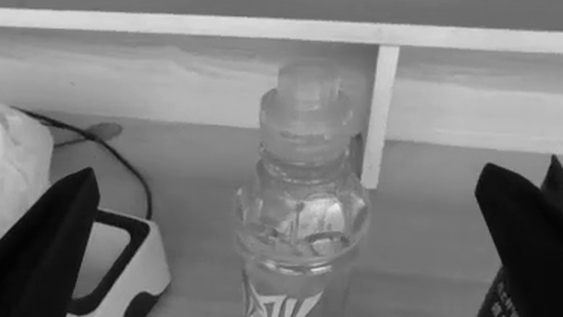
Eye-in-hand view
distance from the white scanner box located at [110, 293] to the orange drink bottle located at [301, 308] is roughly 154 millimeters
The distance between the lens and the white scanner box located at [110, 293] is 324 millimeters.
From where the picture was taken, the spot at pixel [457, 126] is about 590 millimeters away.
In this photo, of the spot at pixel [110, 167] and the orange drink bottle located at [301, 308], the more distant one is the spot at pixel [110, 167].
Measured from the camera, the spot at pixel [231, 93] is 620 millimeters away.
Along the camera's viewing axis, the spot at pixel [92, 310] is 312 millimeters out.
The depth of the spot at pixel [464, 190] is 530 millimeters.
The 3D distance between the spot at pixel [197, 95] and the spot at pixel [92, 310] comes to 366 millimeters.
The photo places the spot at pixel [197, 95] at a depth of 630 millimeters.
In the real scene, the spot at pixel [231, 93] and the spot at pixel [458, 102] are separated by 268 millimeters, point to point.
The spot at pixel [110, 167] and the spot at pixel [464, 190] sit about 397 millimeters from each other.
